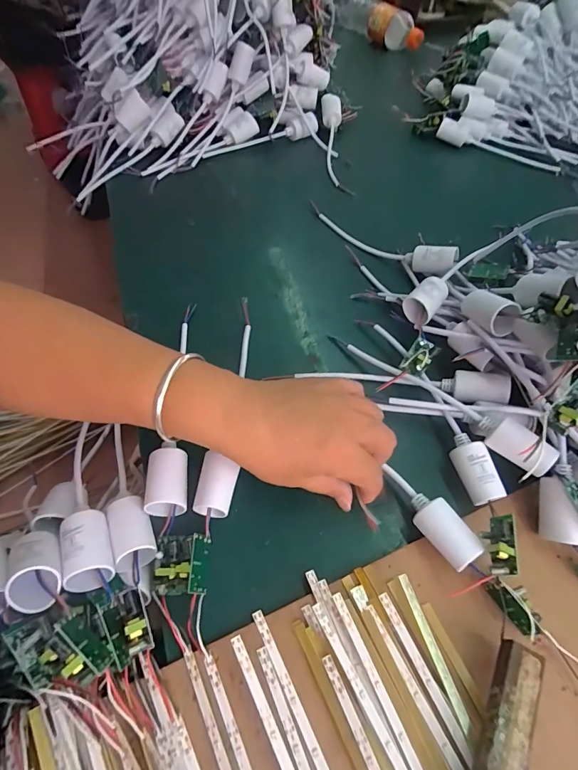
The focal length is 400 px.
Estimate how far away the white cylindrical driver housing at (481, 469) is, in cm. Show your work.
Endpoints: (459, 434), (492, 502)
Physical size ≈ 5.7 cm
Size in the image = √((492 - 459)² + (502 - 434)²) = 76 px
Distance = focal length × physical size / size in the image = 400 × 5.7 / 76 = 30.0 cm
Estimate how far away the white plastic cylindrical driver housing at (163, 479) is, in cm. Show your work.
Endpoints: (165, 441), (164, 517)
Physical size ≈ 5.5 cm
Size in the image = √((165 - 164)² + (517 - 441)²) = 76 px
Distance = focal length × physical size / size in the image = 400 × 5.5 / 76 = 28.9 cm
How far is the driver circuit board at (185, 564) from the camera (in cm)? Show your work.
Endpoints: (181, 536), (181, 595)
Physical size ≈ 3.9 cm
Size in the image = 595 - 536 = 59 px
Distance = focal length × physical size / size in the image = 400 × 3.9 / 59 = 26.4 cm
